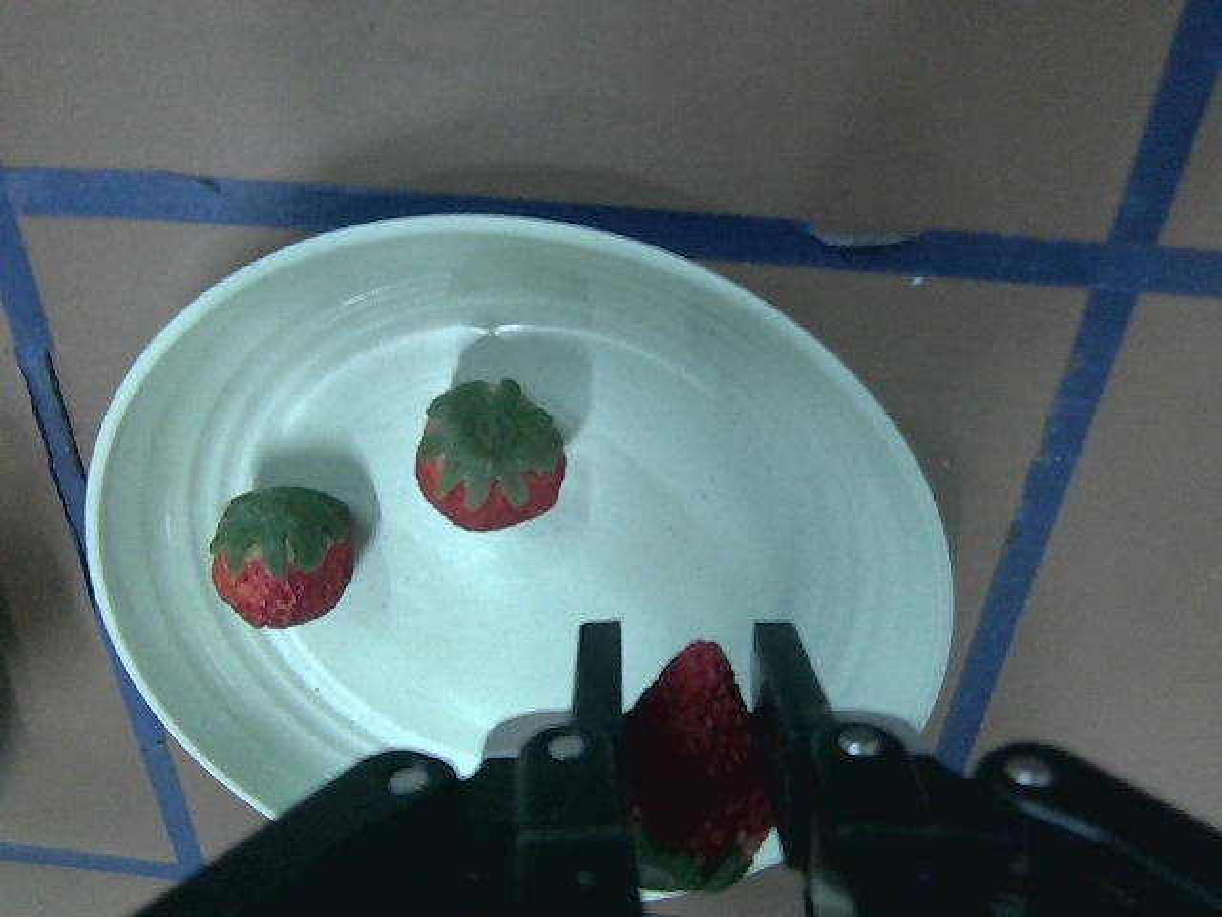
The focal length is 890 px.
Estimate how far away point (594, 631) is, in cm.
14.9
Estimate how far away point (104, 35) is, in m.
0.170
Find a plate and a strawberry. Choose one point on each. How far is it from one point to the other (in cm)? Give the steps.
Plate: at (745, 488), depth ≈ 20.4 cm
Strawberry: at (281, 549), depth ≈ 19.5 cm
Offset in the image plane ≈ 10.3 cm
Depth offset = 20.4 − 19.5 = 0.9 cm
Distance = √(offset in the image plane² + depth offset²) = √(10.3² + 0.9²) = 10.3 cm
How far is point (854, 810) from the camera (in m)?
0.096
